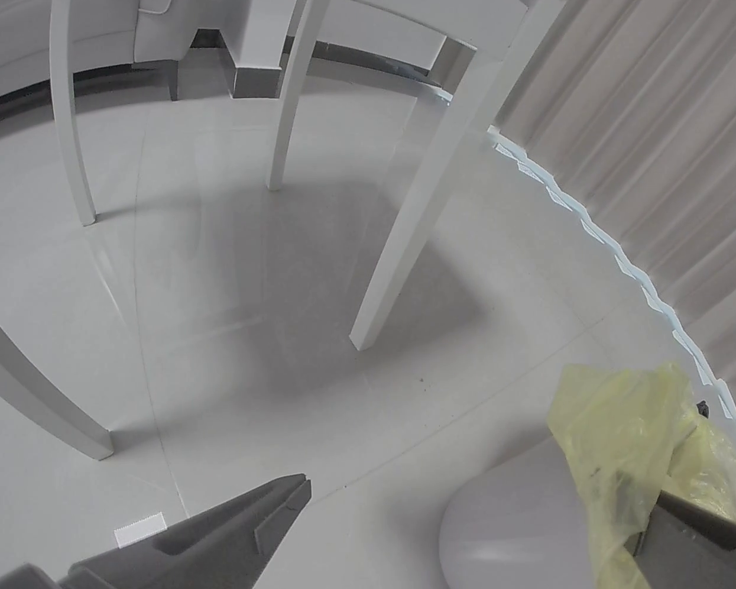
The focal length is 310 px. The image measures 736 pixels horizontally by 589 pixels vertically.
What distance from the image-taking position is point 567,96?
1070 mm

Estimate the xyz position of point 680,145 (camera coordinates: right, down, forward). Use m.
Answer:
(1.119, -0.623, 0.715)

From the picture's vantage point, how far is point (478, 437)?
14.30 inches

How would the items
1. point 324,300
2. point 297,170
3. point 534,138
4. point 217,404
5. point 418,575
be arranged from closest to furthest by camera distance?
point 418,575
point 217,404
point 324,300
point 297,170
point 534,138

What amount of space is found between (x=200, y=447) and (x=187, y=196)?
426 millimetres

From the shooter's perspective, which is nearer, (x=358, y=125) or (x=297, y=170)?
(x=297, y=170)

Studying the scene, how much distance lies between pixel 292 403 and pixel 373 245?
32.3cm

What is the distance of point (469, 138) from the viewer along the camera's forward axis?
0.20 m

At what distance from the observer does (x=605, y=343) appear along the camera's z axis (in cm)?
58.6

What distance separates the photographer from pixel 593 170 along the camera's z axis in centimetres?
105.2

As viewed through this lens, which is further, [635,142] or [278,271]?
[635,142]

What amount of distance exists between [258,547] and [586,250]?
1194 mm

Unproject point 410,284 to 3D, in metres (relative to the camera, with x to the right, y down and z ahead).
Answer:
(0.072, -0.017, 0.524)

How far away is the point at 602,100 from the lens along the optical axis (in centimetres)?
96.1

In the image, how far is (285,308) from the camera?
0.43 meters

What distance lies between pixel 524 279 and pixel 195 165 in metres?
0.74

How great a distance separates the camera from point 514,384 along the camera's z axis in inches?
17.17

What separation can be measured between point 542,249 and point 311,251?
64.6 centimetres

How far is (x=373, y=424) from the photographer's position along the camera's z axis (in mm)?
347

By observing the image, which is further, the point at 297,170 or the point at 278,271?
the point at 297,170

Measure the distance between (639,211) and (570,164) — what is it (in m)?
0.38

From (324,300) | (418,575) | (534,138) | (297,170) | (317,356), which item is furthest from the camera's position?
(534,138)

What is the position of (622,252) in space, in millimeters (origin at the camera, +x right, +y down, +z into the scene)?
(1057, -209, 1011)
